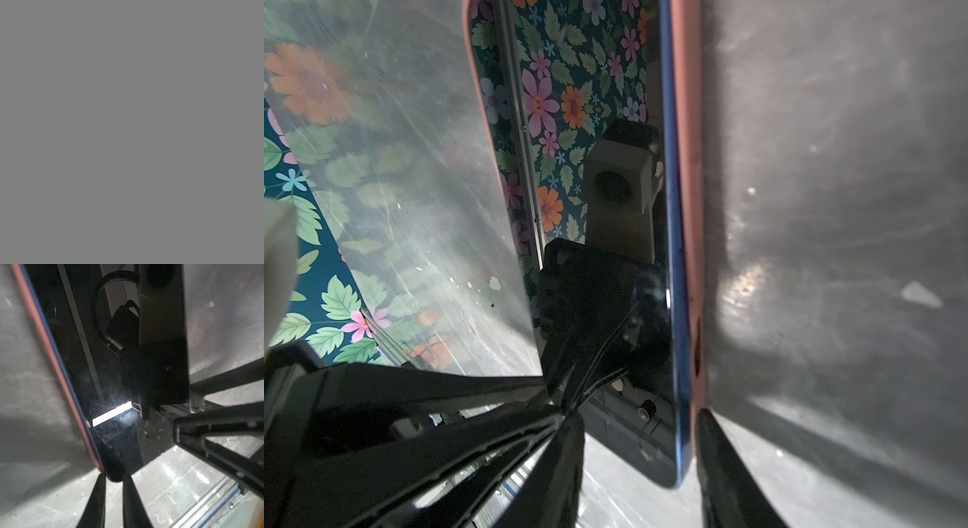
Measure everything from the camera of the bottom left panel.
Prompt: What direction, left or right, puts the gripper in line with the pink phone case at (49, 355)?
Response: Left.

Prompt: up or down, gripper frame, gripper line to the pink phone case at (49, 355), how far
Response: 7.4 cm up.

